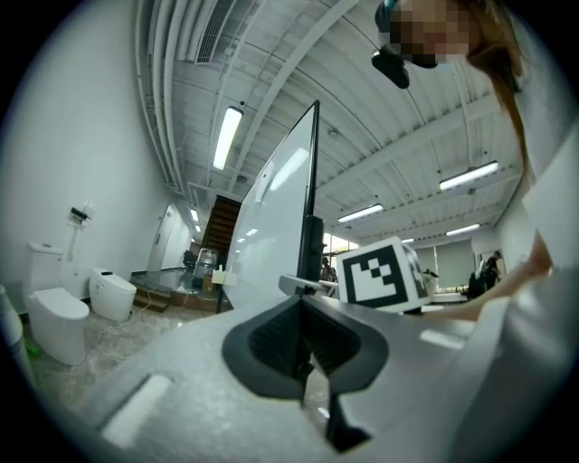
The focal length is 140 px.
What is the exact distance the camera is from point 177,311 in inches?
66.40

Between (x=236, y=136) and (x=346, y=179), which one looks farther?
(x=346, y=179)

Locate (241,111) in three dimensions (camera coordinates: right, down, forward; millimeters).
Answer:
(-522, -1201, 1069)

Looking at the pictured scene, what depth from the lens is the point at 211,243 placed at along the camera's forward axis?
349.1cm

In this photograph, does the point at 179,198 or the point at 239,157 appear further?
the point at 179,198

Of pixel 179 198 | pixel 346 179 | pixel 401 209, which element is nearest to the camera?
pixel 346 179

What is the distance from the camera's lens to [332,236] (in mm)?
4094

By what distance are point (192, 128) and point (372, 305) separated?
2.578 metres

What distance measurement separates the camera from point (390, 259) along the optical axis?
0.331 feet

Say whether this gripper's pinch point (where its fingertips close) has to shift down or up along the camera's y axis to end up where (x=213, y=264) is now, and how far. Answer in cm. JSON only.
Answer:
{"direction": "down", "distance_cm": 77.3}

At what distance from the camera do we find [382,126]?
4.053 feet

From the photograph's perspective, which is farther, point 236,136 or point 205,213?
point 205,213

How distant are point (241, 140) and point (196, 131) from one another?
71.4 cm

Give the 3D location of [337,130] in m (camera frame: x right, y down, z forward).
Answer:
(0.563, -1.253, 1.441)

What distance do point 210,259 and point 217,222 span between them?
1045mm

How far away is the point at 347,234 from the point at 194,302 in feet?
14.362

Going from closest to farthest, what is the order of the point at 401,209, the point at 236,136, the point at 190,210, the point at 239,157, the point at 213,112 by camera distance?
the point at 213,112
the point at 236,136
the point at 239,157
the point at 401,209
the point at 190,210

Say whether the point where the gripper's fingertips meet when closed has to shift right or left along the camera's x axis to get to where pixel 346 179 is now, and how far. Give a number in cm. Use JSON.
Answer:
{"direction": "right", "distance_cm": 86.9}

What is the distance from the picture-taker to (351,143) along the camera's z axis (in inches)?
62.25

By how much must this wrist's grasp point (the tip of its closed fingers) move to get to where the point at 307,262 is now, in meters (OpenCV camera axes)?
(0.015, -0.001, 0.107)

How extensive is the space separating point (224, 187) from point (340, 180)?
2496 millimetres

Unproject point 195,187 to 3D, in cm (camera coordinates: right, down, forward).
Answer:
(-219.5, -97.3, 263.8)

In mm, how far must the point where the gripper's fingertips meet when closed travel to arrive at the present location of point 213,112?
2194

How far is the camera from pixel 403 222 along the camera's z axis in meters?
3.414

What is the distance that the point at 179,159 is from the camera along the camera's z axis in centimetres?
193.2

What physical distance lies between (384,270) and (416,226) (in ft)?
16.902

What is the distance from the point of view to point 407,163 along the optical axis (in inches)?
64.00
